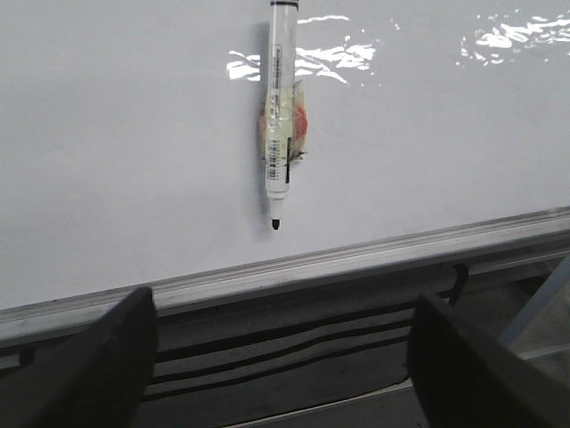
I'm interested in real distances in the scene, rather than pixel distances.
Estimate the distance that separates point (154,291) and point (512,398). Roughly 24.6 centimetres.
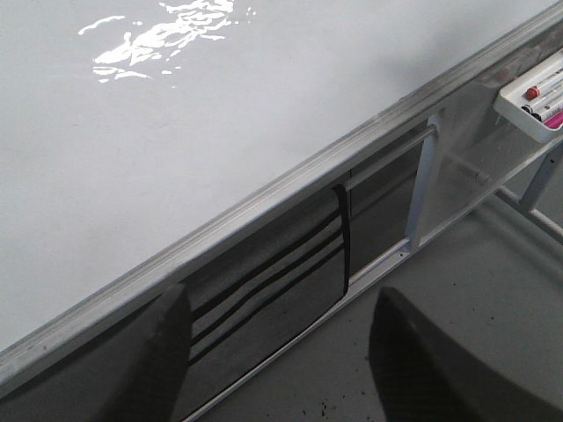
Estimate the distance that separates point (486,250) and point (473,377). Roughly 125.4 centimetres.
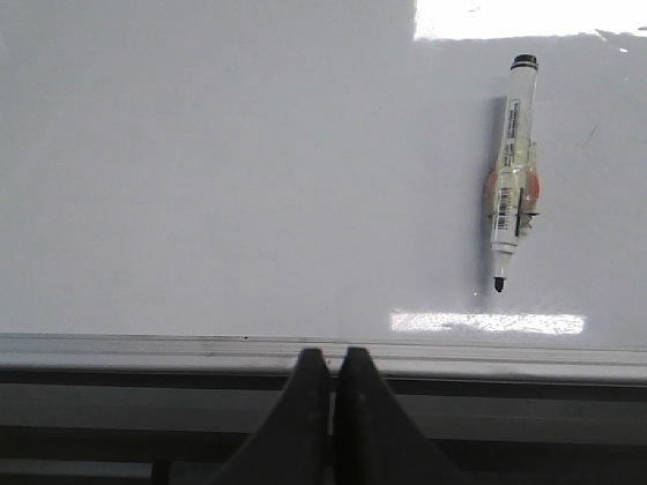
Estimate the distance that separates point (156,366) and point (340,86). Roughly 20.2 centimetres.
